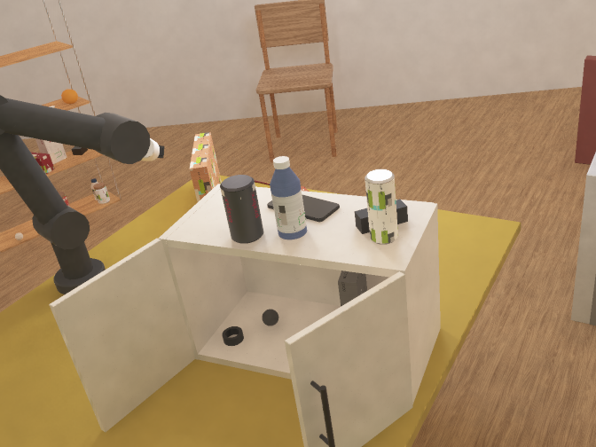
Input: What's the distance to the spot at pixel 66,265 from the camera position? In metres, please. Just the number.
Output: 1.75
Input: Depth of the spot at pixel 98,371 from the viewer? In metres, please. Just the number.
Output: 1.26
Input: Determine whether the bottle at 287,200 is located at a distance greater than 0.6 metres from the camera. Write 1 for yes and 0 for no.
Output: 1
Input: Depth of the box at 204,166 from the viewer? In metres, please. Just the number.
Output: 1.93
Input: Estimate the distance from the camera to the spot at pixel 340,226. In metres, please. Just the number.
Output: 1.26
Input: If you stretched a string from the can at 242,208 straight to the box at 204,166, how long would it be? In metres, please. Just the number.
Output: 0.76
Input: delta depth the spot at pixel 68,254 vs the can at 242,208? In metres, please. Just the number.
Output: 0.53
